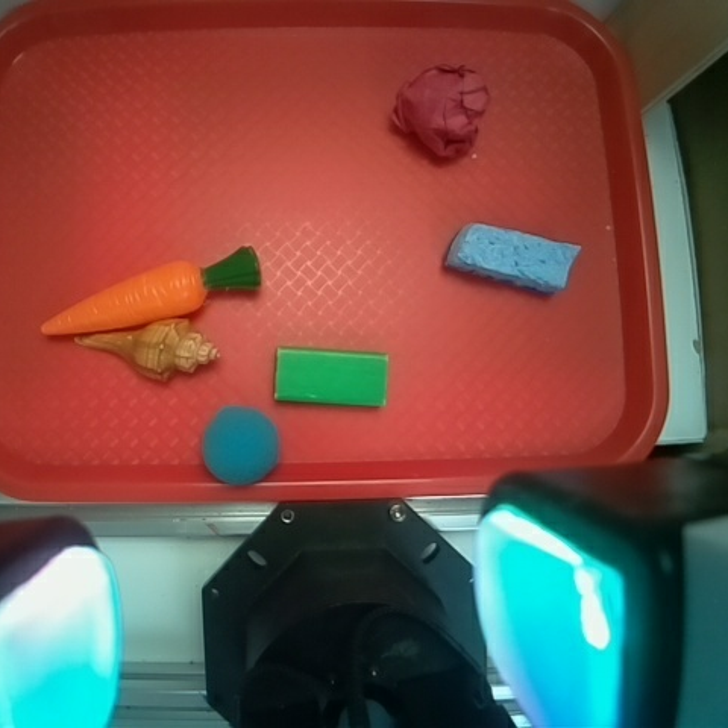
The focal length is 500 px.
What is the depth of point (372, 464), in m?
0.284
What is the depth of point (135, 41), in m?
0.297
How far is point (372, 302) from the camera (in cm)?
29.0
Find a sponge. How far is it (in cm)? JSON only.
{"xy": [530, 261], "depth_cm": 27.4}
